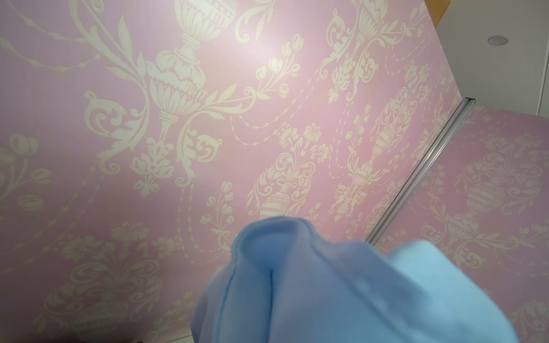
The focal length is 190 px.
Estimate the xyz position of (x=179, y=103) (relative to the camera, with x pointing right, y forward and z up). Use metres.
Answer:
(-0.138, 0.286, 0.090)

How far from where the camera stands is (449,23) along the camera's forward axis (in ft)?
1.528

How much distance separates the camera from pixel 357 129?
0.507m

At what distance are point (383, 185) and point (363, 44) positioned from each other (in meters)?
0.486

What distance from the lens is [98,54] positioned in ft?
0.737

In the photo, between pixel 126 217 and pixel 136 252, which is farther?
pixel 136 252

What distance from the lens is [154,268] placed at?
0.383m

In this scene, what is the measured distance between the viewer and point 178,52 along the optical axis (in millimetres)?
260

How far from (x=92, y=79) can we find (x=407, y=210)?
991 millimetres

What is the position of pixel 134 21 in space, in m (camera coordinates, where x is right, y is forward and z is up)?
(-0.164, 0.228, 0.163)

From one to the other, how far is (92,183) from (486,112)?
110.8 centimetres

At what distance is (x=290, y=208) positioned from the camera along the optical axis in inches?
20.10

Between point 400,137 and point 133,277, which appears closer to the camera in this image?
point 133,277

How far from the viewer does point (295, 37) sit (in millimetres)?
328

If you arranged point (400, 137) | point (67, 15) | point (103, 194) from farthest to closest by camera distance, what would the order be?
point (400, 137)
point (103, 194)
point (67, 15)

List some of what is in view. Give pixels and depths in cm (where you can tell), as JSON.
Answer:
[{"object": "cloth", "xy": [327, 282]}, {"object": "wallpaper", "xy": [148, 118], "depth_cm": 27.5}]

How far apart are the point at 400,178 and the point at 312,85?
1.948 ft

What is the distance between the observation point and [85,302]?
1.124 feet
